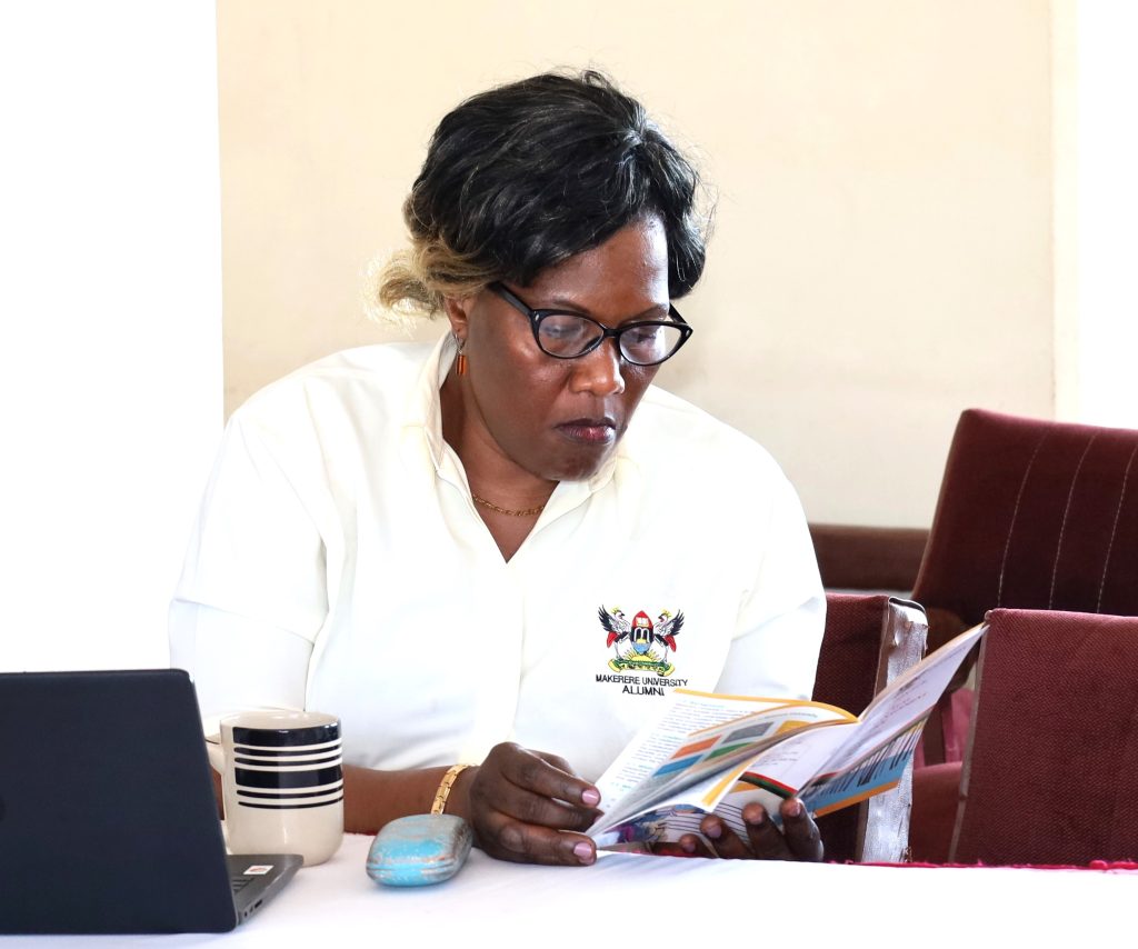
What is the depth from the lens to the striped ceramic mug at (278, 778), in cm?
235.2
